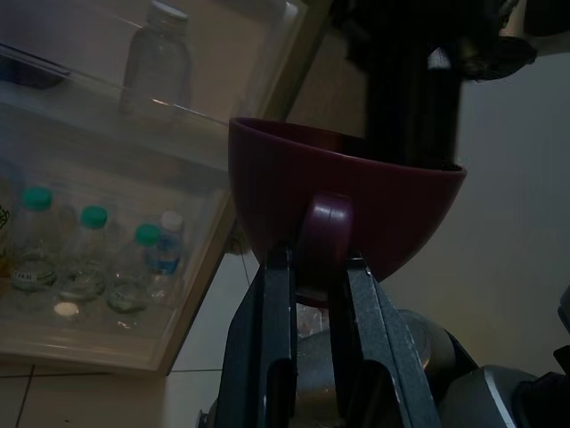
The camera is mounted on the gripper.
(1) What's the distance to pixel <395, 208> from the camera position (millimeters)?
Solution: Close to 120 mm.
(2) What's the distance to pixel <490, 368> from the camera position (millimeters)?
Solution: Close to 294 mm.
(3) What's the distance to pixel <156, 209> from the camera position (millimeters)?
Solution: Close to 491 mm.
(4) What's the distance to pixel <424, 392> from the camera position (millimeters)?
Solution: Close to 64 mm.
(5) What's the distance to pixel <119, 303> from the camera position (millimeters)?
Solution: Close to 553 mm.
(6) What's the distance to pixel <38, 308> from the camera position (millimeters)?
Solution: Close to 525 mm.
